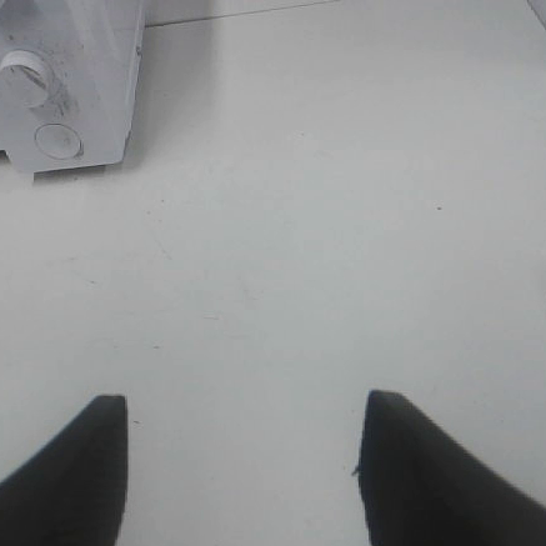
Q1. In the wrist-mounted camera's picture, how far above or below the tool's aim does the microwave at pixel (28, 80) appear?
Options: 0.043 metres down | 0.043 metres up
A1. 0.043 metres up

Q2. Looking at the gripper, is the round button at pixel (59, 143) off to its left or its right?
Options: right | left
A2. left

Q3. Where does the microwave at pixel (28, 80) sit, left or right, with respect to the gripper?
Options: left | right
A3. left

